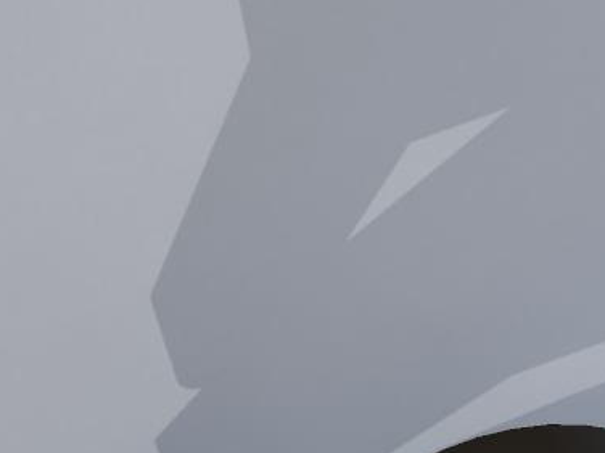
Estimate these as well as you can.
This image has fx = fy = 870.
**How far off is the surface at (337, 420) from whoever took this picture?
1. 19.0 centimetres
2. 10.8 centimetres**
2. 10.8 centimetres

**Camera distance of the surface at (135, 373)?
1. 14.0 centimetres
2. 9.9 centimetres
3. 7.0 centimetres**
2. 9.9 centimetres

**depth of the surface at (214, 431)
1. 5.8 centimetres
2. 1.8 centimetres
3. 3.2 centimetres
4. 10.6 centimetres**
4. 10.6 centimetres

**How far does the camera sit from the surface at (591, 328)?
1. 5.7 centimetres
2. 10.4 centimetres**
2. 10.4 centimetres

**How far does the camera sit from the surface at (177, 404)?
1. 19.4 centimetres
2. 2.9 centimetres
3. 10.3 centimetres
4. 5.4 centimetres**
3. 10.3 centimetres

**What's the straight distance from the surface at (214, 431) over to the surface at (337, 420) (centimetres)?**
1.5 centimetres

**In three-dimensional space, how far apart are the surface at (591, 328) and the surface at (177, 404)?
1. 5.0 centimetres
2. 3.1 centimetres
3. 13.4 centimetres
4. 8.2 centimetres**
1. 5.0 centimetres

